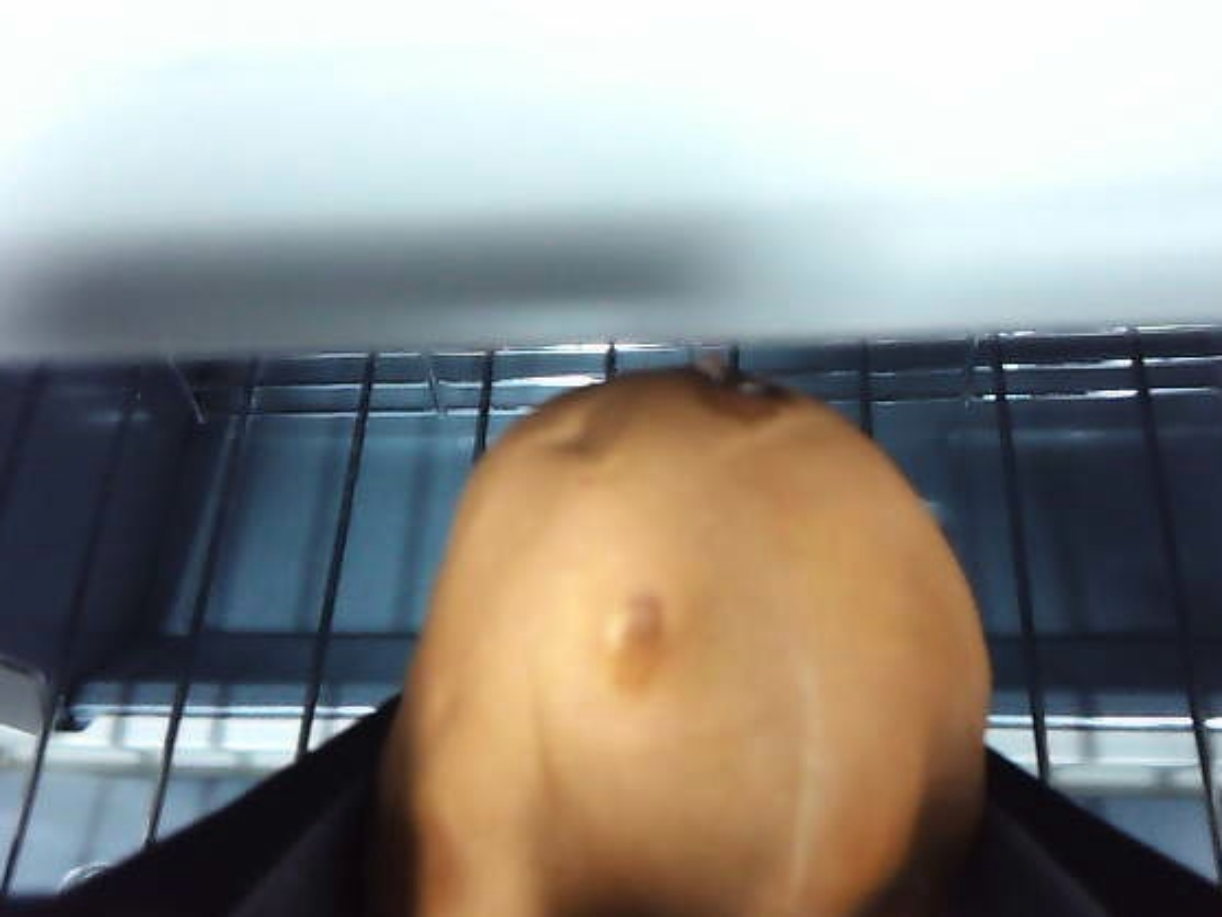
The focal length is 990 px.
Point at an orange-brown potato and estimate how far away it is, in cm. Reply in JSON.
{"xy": [685, 744], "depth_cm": 7.5}
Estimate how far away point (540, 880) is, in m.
0.077
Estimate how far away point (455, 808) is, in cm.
8.2
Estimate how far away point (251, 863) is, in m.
0.084
